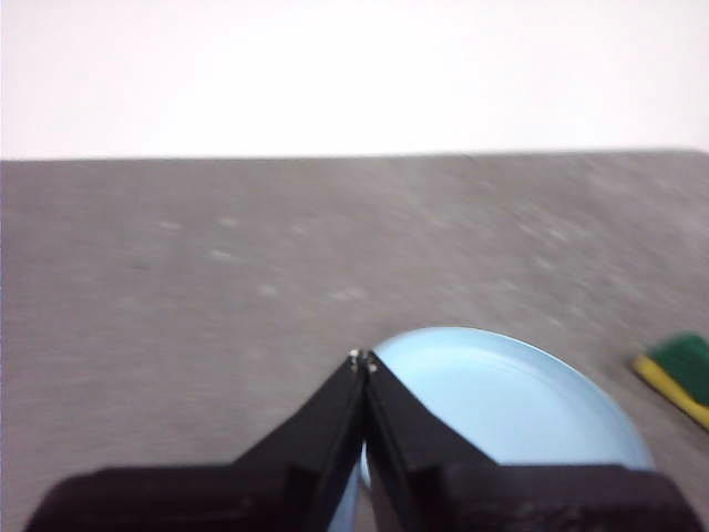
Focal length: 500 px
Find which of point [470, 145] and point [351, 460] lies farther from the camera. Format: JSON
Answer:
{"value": "point [470, 145]"}
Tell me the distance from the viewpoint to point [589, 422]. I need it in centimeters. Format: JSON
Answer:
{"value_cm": 37.4}
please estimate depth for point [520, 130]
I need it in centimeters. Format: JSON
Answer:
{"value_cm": 87.8}
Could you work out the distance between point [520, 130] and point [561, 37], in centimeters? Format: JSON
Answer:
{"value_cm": 15.3}
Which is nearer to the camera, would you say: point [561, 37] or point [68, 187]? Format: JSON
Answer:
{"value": "point [68, 187]"}
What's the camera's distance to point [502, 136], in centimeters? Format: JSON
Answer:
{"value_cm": 87.3}
